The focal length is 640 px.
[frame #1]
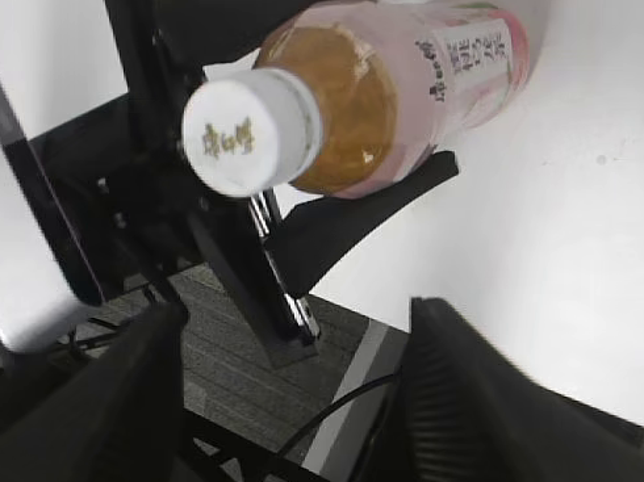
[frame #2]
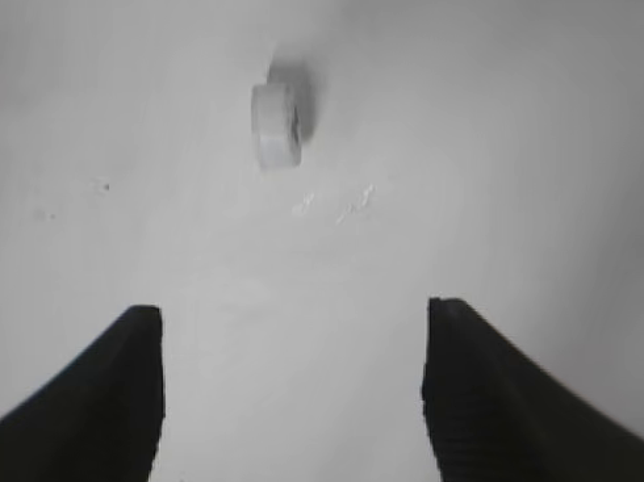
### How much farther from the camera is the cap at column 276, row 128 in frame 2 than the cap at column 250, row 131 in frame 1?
5 cm

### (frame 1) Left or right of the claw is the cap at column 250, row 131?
left

